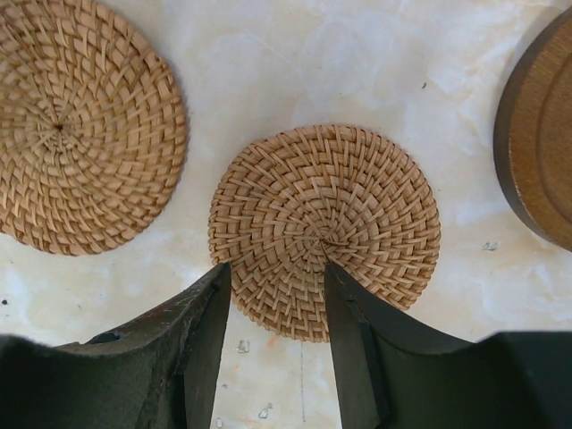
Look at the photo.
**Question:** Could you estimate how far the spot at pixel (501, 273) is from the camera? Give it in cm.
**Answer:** Roughly 15.5 centimeters

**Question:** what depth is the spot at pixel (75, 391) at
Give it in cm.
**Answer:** Roughly 4.1 centimeters

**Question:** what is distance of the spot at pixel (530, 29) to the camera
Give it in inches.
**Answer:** Roughly 5.2 inches

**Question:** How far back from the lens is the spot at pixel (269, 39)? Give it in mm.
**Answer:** Roughly 136 millimeters

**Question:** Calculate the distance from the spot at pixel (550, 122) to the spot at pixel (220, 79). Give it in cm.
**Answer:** Roughly 12.9 centimeters

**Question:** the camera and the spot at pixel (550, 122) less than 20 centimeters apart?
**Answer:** Yes

